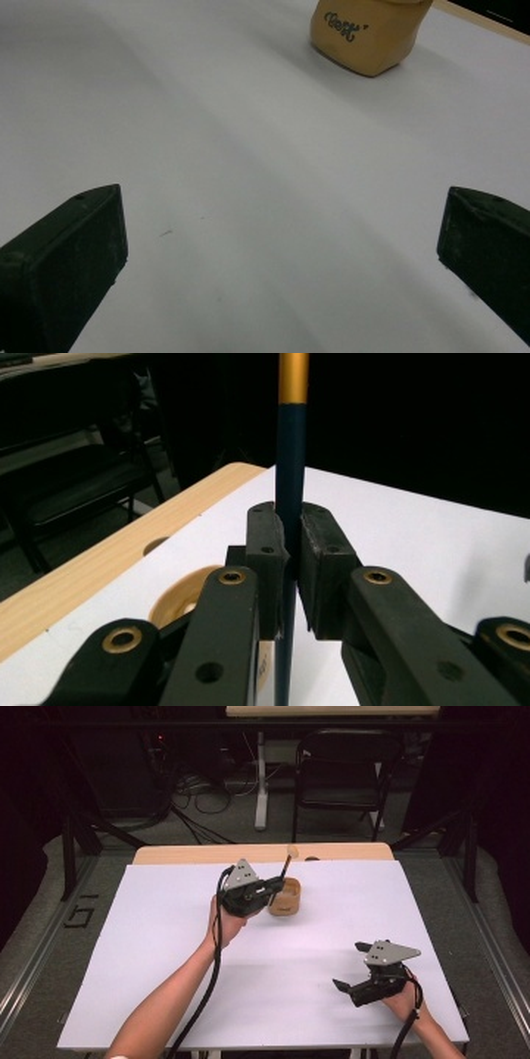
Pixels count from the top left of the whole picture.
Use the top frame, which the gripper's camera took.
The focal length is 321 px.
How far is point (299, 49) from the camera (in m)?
0.28
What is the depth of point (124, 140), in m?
0.19
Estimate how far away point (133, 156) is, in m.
0.19
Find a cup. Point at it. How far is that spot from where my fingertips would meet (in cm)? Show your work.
Where the fingertips would meet: pixel (277, 194), depth ~ 11.2 cm
Cup: pixel (367, 34), depth ~ 23.2 cm
Forward = object depth - fingertip depth = 23.2 - 11.2 = 12.0 cm
Right of the fingertips ~ 7.5 cm
Down from the fingertips ~ -10.9 cm
Straight-line distance = sqrt(forward**2 + right**2 + down**2) = sqrt(12.0**2 + 7.5**2 + (-10.9)**2) = 17.9 cm
